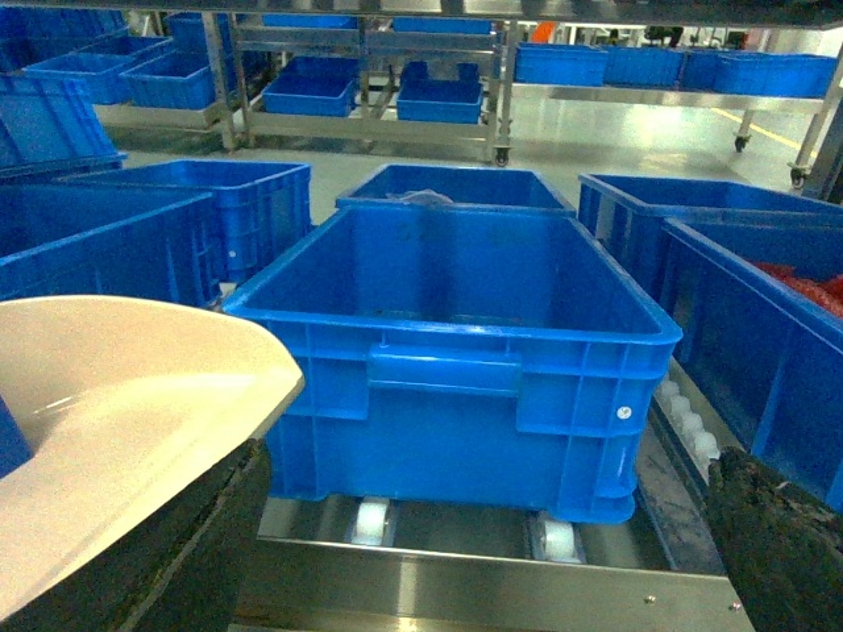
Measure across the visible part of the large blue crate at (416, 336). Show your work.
True size: about 27.6 cm
Endpoints: (262, 324), (669, 357)
Size in the image = sqrt((669 - 262)^2 + (357 - 324)^2) = 408 px
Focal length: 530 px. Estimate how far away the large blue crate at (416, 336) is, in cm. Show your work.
Depth = focal length * true size / size in the image = 530 * 27.6 / 408 = 35.9 cm
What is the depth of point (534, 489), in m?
0.406
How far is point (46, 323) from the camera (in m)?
0.284
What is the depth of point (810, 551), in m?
0.074
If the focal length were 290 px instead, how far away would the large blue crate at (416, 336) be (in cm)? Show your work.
Depth = focal length * true size / size in the image = 290 * 27.6 / 408 = 19.6 cm
